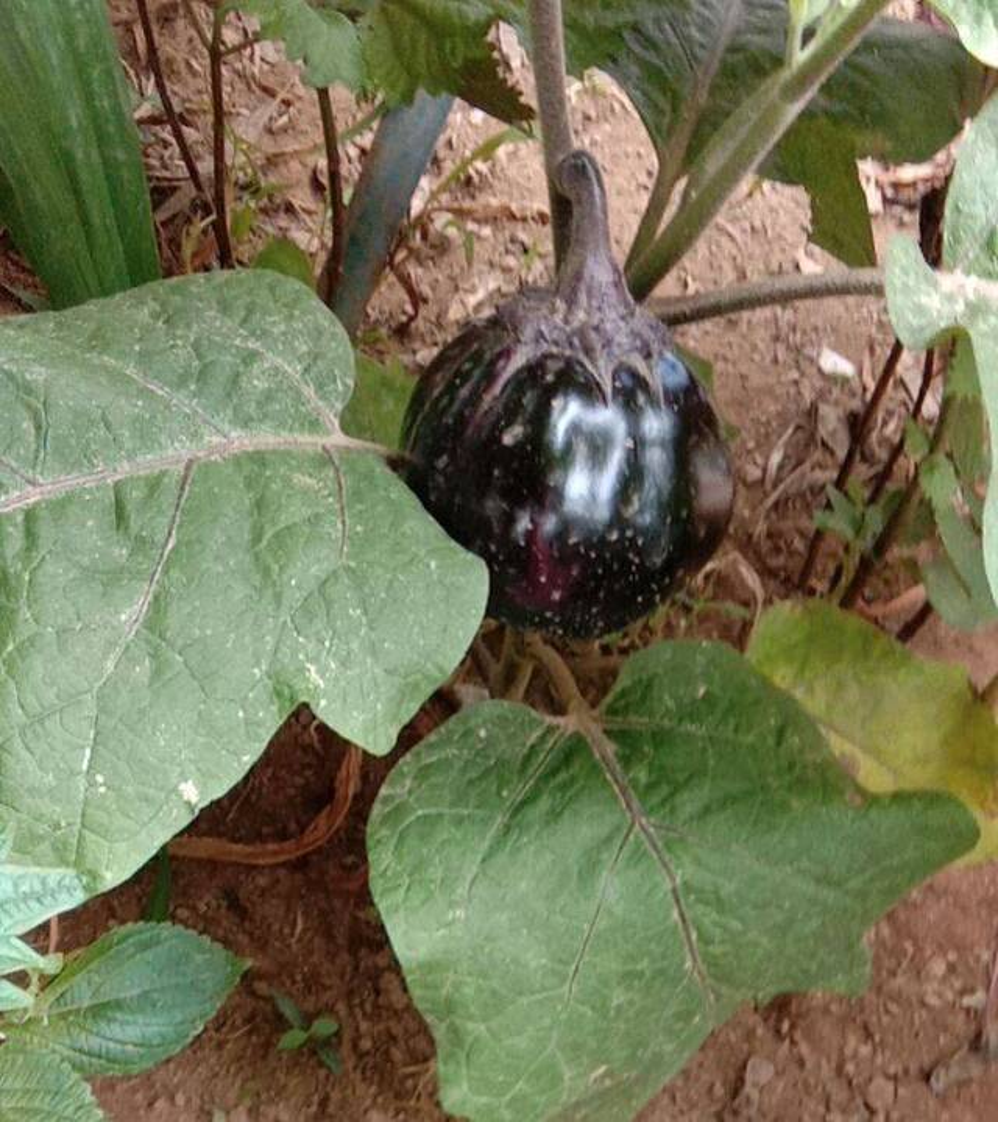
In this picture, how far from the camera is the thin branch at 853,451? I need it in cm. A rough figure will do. 86 centimetres
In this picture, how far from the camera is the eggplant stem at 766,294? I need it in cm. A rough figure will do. 65 centimetres
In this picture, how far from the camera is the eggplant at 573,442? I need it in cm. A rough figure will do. 59 centimetres
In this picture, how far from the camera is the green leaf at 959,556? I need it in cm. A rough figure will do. 71 centimetres
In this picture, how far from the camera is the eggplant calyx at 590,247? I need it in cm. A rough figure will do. 60 centimetres
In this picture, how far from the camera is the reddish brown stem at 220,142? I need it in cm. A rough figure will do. 82 centimetres
